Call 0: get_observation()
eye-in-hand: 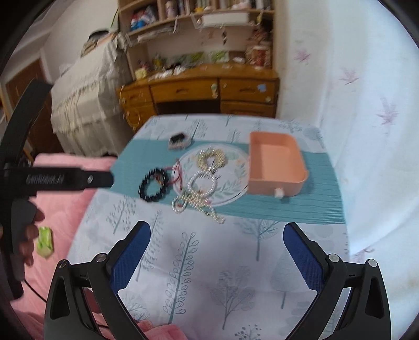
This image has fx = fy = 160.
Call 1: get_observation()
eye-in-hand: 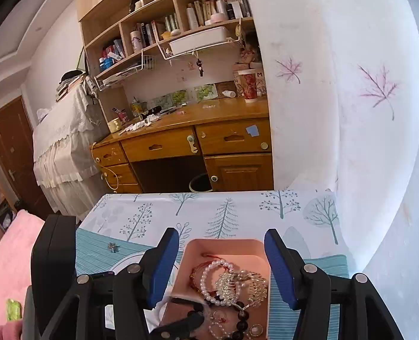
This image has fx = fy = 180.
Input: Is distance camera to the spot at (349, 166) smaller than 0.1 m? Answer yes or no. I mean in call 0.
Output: no
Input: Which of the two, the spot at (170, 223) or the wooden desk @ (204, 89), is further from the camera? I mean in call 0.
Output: the wooden desk @ (204, 89)
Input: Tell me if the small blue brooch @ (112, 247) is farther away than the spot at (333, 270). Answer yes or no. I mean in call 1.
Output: yes
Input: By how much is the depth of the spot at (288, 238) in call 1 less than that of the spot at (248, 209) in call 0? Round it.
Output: 0.05 m
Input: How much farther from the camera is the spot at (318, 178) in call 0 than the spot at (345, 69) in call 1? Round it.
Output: 0.20 m
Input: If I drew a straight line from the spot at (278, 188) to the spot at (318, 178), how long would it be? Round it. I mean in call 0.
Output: 0.15 m
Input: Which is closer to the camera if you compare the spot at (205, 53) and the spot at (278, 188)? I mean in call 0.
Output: the spot at (278, 188)
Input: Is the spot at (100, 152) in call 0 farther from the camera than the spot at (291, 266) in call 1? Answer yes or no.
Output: yes
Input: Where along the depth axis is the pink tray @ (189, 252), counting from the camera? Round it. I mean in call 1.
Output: 0.29 m
